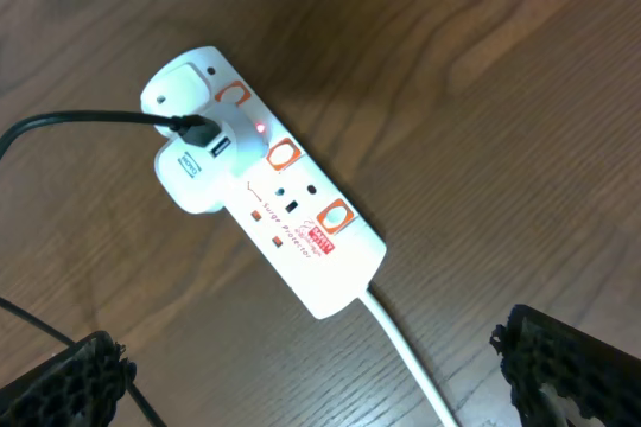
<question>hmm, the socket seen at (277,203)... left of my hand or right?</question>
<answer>left</answer>
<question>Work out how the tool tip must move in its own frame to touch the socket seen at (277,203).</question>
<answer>left: 1.4 cm, down: 3.1 cm, forward: 16.6 cm</answer>
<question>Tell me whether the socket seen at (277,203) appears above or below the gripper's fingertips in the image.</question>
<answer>above</answer>
